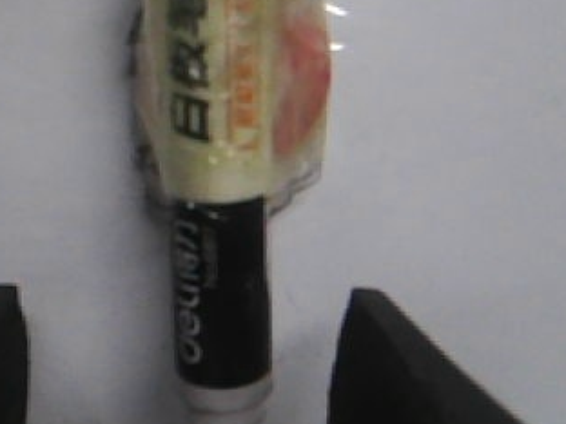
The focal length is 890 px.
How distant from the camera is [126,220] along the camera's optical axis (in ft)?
0.474

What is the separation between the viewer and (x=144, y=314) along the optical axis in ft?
0.492

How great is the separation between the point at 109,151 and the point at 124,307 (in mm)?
26

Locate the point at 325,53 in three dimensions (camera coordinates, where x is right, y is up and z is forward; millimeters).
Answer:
(7, 24, 136)

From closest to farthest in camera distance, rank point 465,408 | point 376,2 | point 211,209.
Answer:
1. point 465,408
2. point 211,209
3. point 376,2

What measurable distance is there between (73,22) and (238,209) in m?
0.041

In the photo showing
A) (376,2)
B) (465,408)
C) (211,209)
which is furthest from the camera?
(376,2)

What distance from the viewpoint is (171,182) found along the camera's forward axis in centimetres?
12.3

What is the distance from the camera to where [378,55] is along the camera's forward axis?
145 mm

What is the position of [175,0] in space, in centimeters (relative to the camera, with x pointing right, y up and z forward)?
(-1.4, 2.7, 11.3)

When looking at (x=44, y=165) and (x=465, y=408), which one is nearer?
(x=465, y=408)

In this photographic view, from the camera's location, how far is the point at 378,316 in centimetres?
10.9

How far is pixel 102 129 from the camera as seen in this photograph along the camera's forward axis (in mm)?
140

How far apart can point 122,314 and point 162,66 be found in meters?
0.049

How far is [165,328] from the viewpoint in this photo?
15.1cm

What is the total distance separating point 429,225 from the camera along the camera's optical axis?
156mm

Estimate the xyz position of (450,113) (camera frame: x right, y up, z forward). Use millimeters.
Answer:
(27, 16, 151)

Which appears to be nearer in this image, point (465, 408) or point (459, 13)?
point (465, 408)

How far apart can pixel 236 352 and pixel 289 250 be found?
28 mm

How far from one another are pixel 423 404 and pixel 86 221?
71mm

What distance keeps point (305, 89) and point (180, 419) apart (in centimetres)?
6.3

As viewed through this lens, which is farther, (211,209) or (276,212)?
(276,212)

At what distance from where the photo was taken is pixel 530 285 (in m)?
0.163
